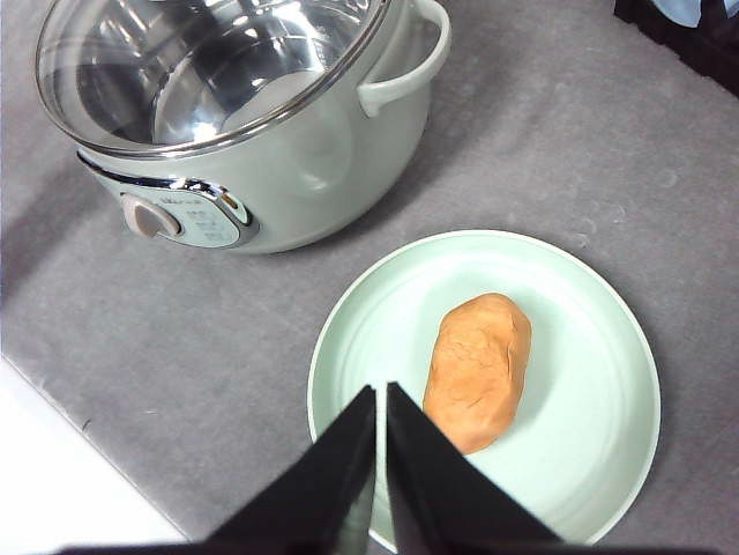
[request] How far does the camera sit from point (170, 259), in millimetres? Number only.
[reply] 423
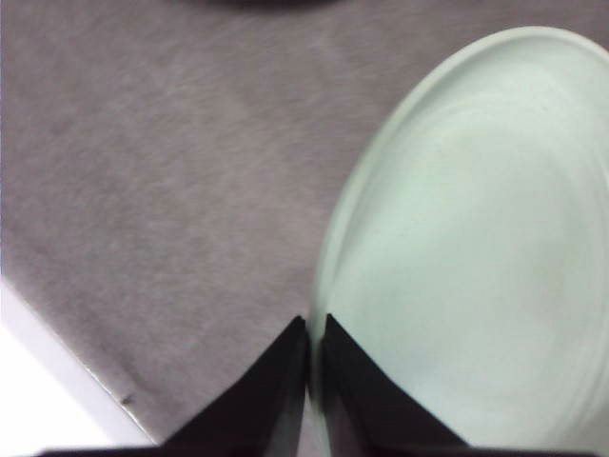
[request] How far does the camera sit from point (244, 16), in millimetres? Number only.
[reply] 260
